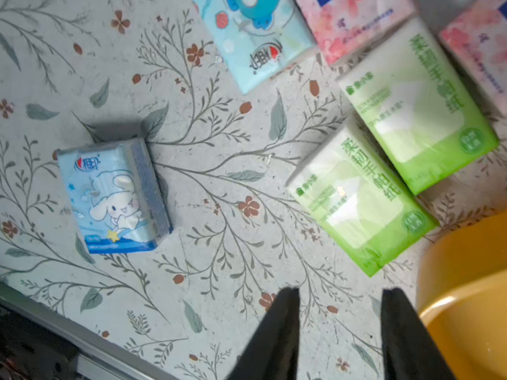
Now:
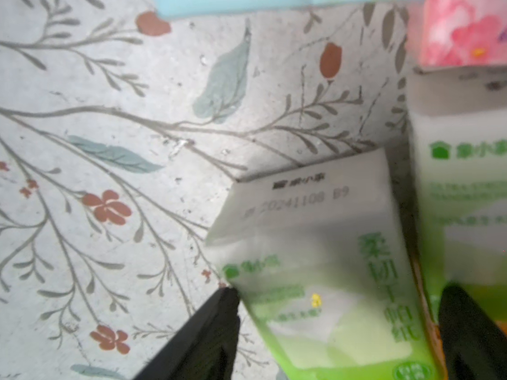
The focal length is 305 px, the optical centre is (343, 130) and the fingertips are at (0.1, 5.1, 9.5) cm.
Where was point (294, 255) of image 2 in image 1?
[321, 169]
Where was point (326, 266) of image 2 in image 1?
[336, 167]
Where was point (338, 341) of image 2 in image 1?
[363, 214]
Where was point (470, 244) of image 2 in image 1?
[391, 130]
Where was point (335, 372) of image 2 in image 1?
[374, 240]
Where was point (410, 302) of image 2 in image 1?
[382, 170]
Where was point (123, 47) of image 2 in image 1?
[237, 123]
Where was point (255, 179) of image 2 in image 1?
[306, 161]
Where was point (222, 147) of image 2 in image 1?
[286, 150]
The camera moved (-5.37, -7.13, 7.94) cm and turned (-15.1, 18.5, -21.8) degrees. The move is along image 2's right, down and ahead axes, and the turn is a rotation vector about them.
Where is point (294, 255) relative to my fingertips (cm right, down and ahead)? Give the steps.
Match in image 1: (321, 169)
Lens distortion: small
Without the rotation = (321, 169) rotated by (15.1, -18.5, 21.8) degrees = (219, 57)
Disparity in y = 57 - 255 = -198 px
Pixels from centre = 57 - 130 = -73 px
Depth = (focal length * move down - pixels from centre * move ahead) / disparity = (305 * (-7.13) - (-73) * 7.94) / (-198) = (-2174.65 - (-579.62)) / (-198) = -1595.03 / (-198) = 8.1 cm
Right of the camera: about -1.3 cm
Down from the camera: about 3.1 cm
From the fingertips = (right, down, depth) - fingertips = (-1.3, 3.1, 8.1) - (0.1, 5.1, 9.5) = (-1.4, -2.0, -1.4) cm
Between the fingers? no
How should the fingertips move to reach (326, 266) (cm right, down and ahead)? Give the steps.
Match in image 1: (336, 167)
Lens distortion: small
Without the rotation = (336, 167) rotated by (15.1, -18.5, 21.8) degrees = (236, 62)
Disparity in y = 62 - 266 = -204 px
Pixels from centre = 62 - 130 = -68 px
Depth = (focal length * move down - pixels from centre * move ahead) / disparity = (305 * (-7.13) - (-68) * 7.94) / (-204) = (-2174.65 - (-539.92)) / (-204) = -1634.73 / (-204) = 8.0 cm
Right of the camera: about -0.5 cm
Down from the camera: about 3.3 cm
From the fingertips = (right, down, depth) - fingertips = (-0.5, 3.3, 8.0) - (0.1, 5.1, 9.5) = (-0.6, -1.8, -1.5) cm
Between the fingers? no
